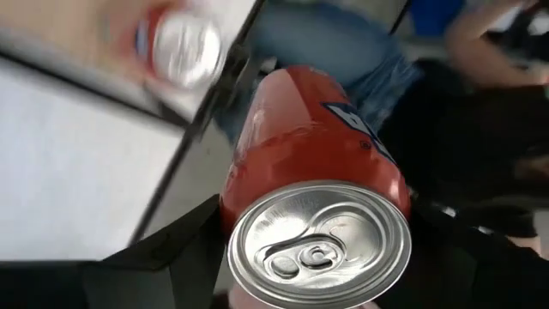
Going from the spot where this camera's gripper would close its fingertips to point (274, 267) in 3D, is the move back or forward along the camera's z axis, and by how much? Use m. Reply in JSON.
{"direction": "back", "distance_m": 0.018}

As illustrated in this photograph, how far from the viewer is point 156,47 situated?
7.63 inches

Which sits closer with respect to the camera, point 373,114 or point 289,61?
point 289,61

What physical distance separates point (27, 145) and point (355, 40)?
0.591 meters

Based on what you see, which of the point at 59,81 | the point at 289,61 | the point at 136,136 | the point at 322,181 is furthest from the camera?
the point at 289,61

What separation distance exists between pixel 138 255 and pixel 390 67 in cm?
70.3

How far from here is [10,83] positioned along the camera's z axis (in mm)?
263

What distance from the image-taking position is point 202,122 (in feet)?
1.395

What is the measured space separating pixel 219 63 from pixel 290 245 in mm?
173

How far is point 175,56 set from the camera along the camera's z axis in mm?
195

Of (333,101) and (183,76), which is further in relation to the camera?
(183,76)

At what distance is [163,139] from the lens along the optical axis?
39.4 centimetres

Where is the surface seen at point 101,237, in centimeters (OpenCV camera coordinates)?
(-25.1, 11.5, 39.4)

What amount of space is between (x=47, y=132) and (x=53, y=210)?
10.2cm

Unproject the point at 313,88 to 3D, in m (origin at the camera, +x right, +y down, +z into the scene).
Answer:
(0.016, -0.031, 0.125)

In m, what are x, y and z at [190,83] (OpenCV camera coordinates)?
(-0.065, -0.056, 0.211)

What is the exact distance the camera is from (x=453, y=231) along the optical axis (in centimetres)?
7.2

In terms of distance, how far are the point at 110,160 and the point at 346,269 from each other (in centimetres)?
35.7

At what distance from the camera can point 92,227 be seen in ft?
1.239

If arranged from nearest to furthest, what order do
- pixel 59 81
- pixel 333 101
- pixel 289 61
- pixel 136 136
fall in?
pixel 333 101 < pixel 59 81 < pixel 136 136 < pixel 289 61

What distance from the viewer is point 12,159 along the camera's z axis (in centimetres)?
28.8

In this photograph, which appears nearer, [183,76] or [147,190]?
[183,76]

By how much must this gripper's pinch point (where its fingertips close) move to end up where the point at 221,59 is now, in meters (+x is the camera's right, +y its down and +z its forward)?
(-0.054, -0.097, 0.111)

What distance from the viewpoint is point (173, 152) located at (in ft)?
1.359

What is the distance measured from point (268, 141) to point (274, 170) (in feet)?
0.039

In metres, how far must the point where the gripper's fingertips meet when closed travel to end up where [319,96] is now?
0.046

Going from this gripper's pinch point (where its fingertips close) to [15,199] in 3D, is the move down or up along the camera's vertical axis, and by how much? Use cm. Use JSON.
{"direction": "down", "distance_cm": 2.8}
